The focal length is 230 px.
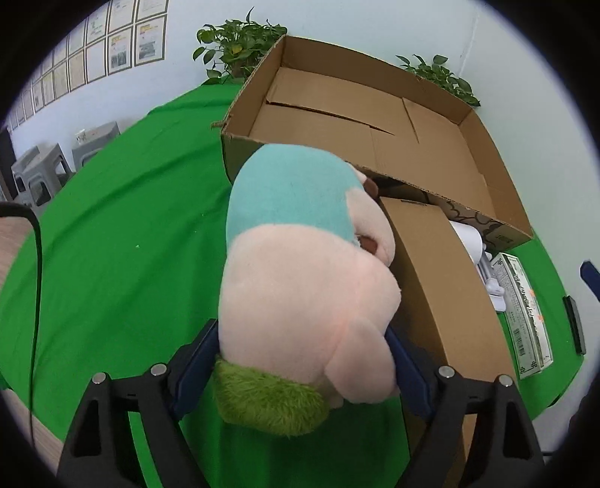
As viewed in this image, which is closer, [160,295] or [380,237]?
[380,237]

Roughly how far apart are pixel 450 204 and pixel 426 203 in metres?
0.030

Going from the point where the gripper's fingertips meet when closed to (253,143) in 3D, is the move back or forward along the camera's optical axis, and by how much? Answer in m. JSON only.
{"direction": "forward", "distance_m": 0.038}

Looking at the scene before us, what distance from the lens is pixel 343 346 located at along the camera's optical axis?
8.5 cm

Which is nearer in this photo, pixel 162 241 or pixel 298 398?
pixel 298 398

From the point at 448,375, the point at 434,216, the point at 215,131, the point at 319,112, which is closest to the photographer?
the point at 448,375

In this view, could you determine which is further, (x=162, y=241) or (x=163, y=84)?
(x=163, y=84)

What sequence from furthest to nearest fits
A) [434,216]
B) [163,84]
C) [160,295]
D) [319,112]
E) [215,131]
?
[163,84] → [215,131] → [319,112] → [434,216] → [160,295]

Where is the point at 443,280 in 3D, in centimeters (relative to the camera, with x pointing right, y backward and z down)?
(10.2, -14.2, 1.7)

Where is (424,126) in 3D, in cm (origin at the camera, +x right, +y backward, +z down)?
(23.9, -34.5, -25.3)

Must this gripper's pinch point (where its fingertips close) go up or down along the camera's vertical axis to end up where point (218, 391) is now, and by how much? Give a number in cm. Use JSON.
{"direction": "down", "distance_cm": 2.5}

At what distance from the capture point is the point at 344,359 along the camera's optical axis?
0.274ft

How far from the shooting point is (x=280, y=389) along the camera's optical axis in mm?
80

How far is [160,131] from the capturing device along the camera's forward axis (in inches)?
13.20

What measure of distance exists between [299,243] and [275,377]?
0.058 meters

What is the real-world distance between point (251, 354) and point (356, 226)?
0.271 feet

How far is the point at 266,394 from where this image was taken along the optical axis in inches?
3.11

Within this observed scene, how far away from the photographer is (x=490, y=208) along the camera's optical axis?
1.017ft

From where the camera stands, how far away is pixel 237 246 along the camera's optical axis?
0.110m

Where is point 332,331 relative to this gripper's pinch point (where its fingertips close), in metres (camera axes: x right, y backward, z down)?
(0.013, 0.044, -0.005)

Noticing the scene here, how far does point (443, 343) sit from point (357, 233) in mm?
85

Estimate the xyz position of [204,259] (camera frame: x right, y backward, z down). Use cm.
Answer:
(-8.4, -18.8, 0.2)

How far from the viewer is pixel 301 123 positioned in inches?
10.79

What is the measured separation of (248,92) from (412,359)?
27.7cm

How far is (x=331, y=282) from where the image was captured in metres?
0.094

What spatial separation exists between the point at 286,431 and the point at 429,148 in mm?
430

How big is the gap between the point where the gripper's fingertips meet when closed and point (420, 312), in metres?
0.081
